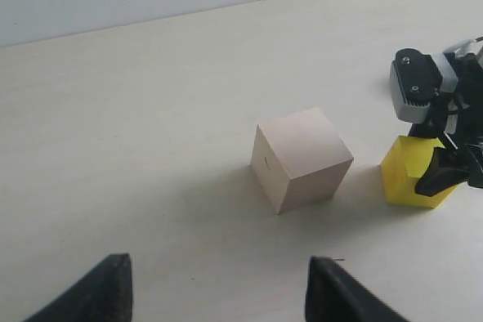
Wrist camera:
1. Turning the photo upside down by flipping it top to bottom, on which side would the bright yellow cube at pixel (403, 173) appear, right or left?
Right
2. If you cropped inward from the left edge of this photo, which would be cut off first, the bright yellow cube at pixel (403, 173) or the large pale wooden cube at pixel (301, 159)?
The large pale wooden cube
